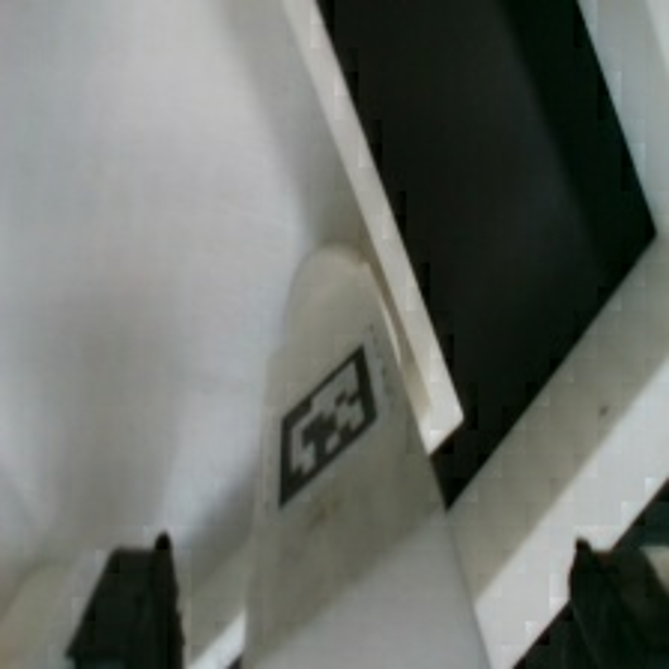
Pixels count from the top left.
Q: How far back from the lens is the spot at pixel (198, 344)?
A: 15 cm.
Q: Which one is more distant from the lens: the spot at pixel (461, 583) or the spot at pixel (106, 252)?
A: The spot at pixel (106, 252).
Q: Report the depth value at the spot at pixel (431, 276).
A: 16 cm.
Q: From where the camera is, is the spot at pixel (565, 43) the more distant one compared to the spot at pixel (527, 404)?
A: No.
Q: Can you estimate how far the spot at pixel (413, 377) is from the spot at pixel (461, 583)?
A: 9 cm.
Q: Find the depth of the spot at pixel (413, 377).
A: 15 cm.
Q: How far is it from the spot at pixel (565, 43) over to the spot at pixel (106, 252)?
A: 15 cm.
